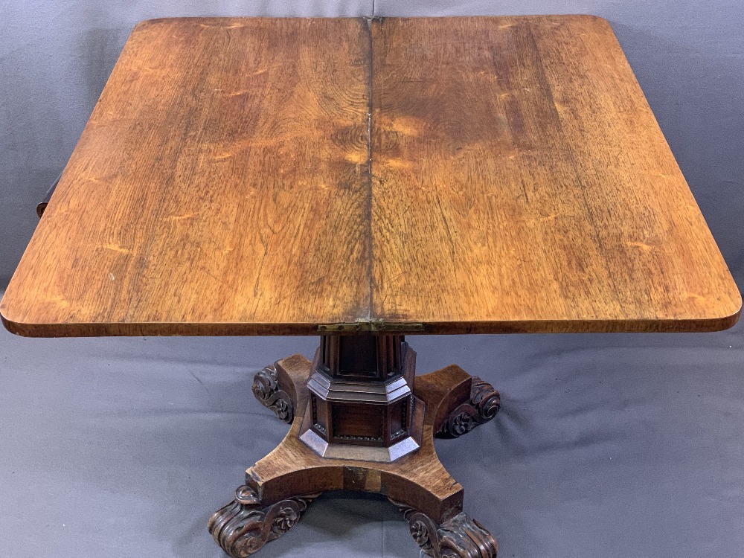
In this image, the depth of the brass hinge at column 370, row 326 is roughly 6 feet.
Judging by eye, the octagonal pedestal column is 8 feet from the camera.
The depth of the spot at column 274, row 180 is 7 feet.
From where the picture was taken, the carved scroll foot at column 472, row 411 is about 8 feet away.
The distance between the lens and the spot at column 397, row 186 is 7 feet.
